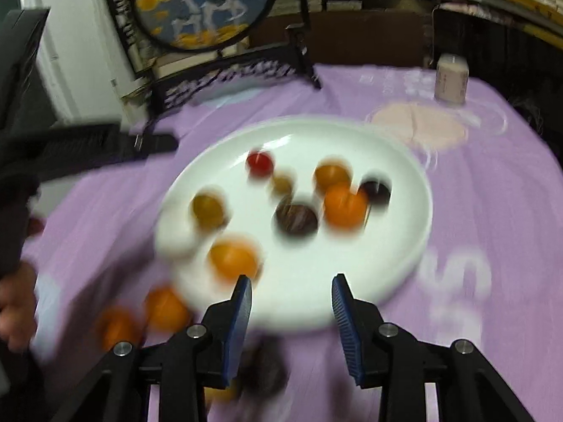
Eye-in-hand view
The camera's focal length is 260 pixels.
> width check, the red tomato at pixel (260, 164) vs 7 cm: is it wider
No.
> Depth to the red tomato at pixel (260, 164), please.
0.272 m.
